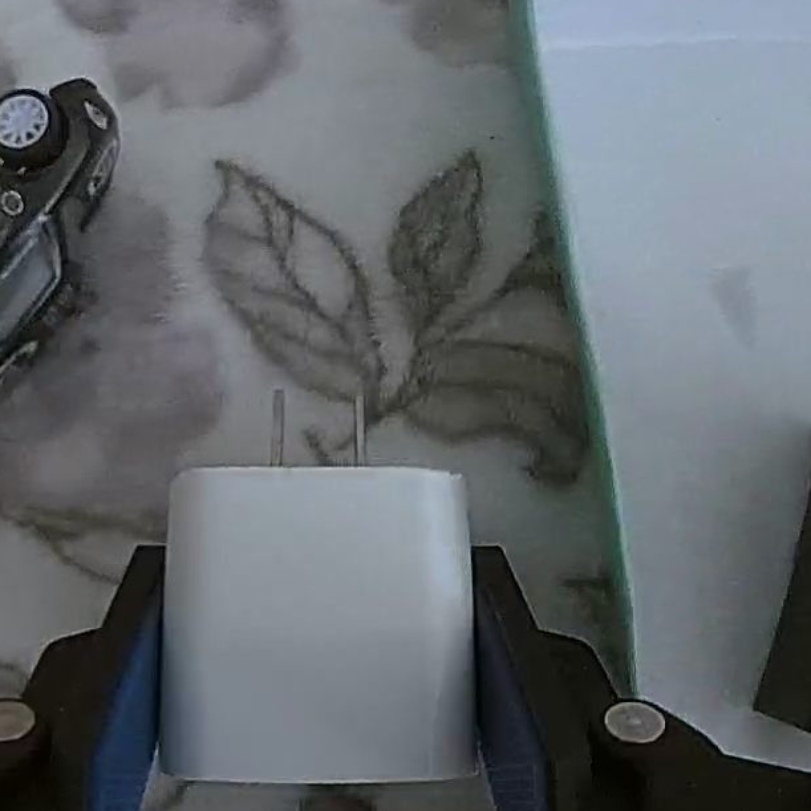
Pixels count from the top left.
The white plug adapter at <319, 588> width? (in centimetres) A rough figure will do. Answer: 4cm
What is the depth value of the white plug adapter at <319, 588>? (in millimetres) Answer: The camera is 99mm from the white plug adapter at <319, 588>.
